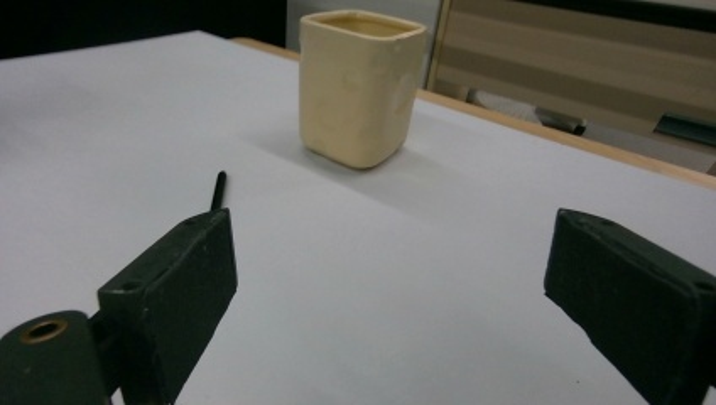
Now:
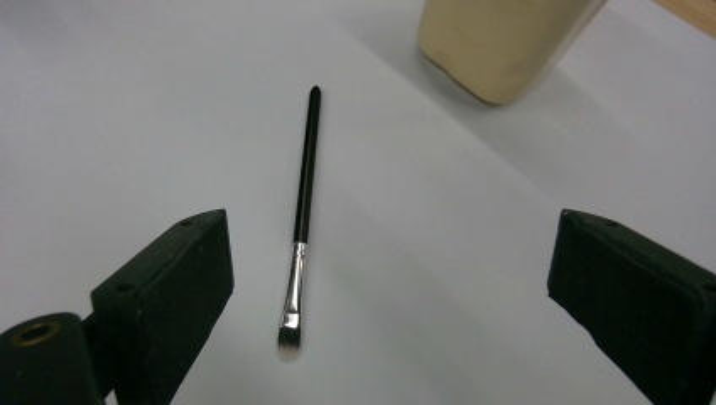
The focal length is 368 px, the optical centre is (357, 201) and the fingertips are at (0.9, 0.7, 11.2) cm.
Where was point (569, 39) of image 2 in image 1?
[396, 115]
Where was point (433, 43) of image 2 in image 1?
[309, 136]
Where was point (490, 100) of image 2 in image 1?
[358, 166]
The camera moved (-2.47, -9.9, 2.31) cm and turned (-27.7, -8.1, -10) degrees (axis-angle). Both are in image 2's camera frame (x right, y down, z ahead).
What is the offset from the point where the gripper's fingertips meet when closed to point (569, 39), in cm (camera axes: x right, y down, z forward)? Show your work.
Same point in image 1: (396, 115)
Lens distortion: small
With the camera's turn undone = (396, 115) rotated by (27.7, 8.1, 10) degrees = (508, -106)
Disparity in y = -106 - 39 = -145 px
Pixels from centre = -106 - 201 = -307 px
Depth = (focal length * move down - pixels from centre * move ahead) / disparity = (368 * (-9.9) - (-307) * 2.31) / (-145) = (-3643.2 - (-709.17)) / (-145) = -2934.03 / (-145) = 20.2 cm
Right of the camera ≈ 11.8 cm
Down from the camera ≈ -9.0 cm
Offset = (right, down, depth) - fingertips = (11.8, -9.0, 20.2) - (0.9, 0.7, 11.2) = (10.9, -9.7, 9.0) cm
Between the fingers? no
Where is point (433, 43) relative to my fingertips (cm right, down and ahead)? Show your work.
Same point in image 1: (309, 136)
Lens distortion: small
With the camera's turn undone = (309, 136) rotated by (27.7, 8.1, 10) degrees = (390, -86)
Disparity in y = -86 - 43 = -129 px
Pixels from centre = -86 - 201 = -287 px
Depth = (focal length * move down - pixels from centre * move ahead) / disparity = (368 * (-9.9) - (-287) * 2.31) / (-129) = (-3643.2 - (-662.97)) / (-129) = -2980.23 / (-129) = 23.1 cm
Right of the camera = (x - centre x) * depth / focal length = (433 - 357) * 23.1 / 368 = 4.8 cm
Down from the camera = (y - centre y) * depth / focal length = (43 - 201) * 23.1 / 368 = -9.9 cm
Offset = (right, down, depth) - fingertips = (4.8, -9.9, 23.1) - (0.9, 0.7, 11.2) = (3.9, -10.6, 11.9) cm
Between the fingers? no
